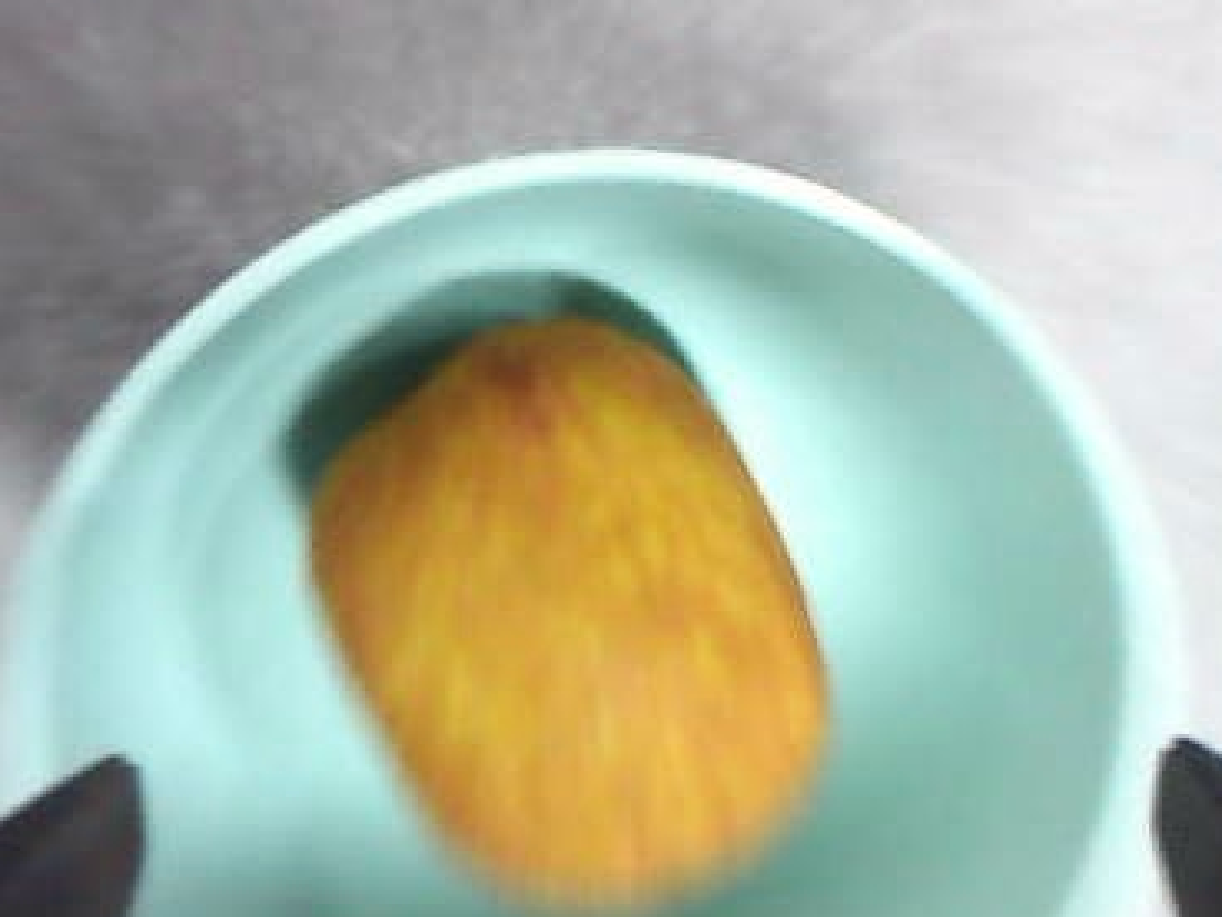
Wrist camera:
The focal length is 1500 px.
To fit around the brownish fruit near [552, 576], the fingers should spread 2.0 inches.
